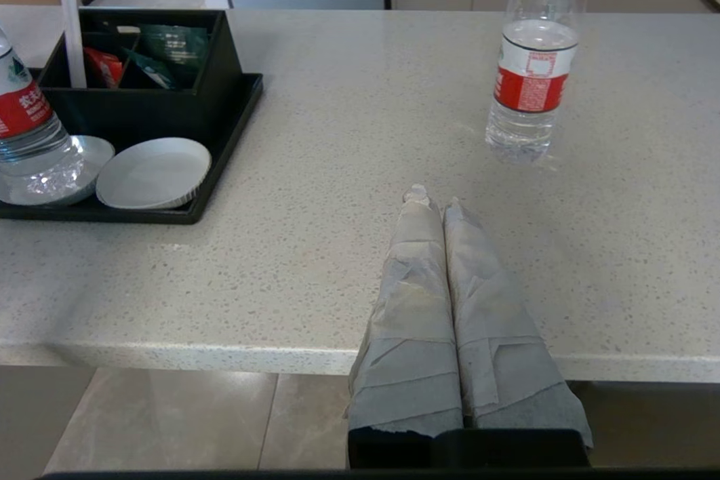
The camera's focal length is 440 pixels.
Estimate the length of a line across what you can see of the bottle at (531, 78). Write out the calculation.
Actual size ≈ 6.1 cm
Endpoints: (498, 73), (563, 84)
Size in the image = √((563 - 498)² + (84 - 73)²) = 66 px
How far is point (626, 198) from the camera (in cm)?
41.2
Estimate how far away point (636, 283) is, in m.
0.350
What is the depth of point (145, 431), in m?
1.060
